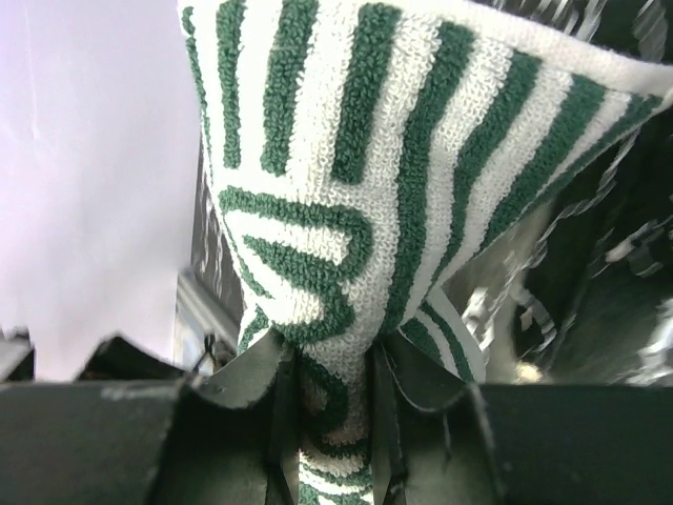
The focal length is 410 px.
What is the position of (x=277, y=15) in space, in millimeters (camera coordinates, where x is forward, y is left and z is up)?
(80, 12, 47)

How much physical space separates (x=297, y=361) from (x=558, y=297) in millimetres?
196

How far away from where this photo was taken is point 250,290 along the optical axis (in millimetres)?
108

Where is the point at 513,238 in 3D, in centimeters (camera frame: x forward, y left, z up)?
(25.7, -10.8, 1.2)

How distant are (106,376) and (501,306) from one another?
0.988 ft

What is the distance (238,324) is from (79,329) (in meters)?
0.318

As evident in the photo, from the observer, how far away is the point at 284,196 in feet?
0.299

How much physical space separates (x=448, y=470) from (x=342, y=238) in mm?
56

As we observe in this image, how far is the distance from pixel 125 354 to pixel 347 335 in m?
0.299

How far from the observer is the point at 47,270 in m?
0.627

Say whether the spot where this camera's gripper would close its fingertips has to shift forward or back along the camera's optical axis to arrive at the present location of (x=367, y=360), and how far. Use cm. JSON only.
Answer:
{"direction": "back", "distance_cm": 5.0}

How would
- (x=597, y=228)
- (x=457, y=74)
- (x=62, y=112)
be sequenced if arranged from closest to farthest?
(x=457, y=74) < (x=597, y=228) < (x=62, y=112)

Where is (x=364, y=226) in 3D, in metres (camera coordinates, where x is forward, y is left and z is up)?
(0.089, -0.005, 0.007)

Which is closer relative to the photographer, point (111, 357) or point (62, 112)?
point (111, 357)

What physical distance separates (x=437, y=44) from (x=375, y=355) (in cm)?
6.6

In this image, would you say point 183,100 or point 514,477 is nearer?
point 514,477

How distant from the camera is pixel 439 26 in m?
0.078

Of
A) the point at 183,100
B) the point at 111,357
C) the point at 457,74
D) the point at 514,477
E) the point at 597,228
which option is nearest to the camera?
the point at 514,477

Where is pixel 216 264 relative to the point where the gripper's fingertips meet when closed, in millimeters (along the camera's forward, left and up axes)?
(480, 189, 8)

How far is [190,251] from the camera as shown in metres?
0.745

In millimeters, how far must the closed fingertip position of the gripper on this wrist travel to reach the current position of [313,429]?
50

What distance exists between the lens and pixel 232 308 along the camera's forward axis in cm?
59.1

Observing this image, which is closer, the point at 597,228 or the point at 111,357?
the point at 597,228

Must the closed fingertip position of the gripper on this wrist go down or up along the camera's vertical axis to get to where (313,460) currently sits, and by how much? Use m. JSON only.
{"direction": "down", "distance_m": 0.035}

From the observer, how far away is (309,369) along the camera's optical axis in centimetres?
10.2

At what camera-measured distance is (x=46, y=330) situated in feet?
2.158

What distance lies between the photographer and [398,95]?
0.082m
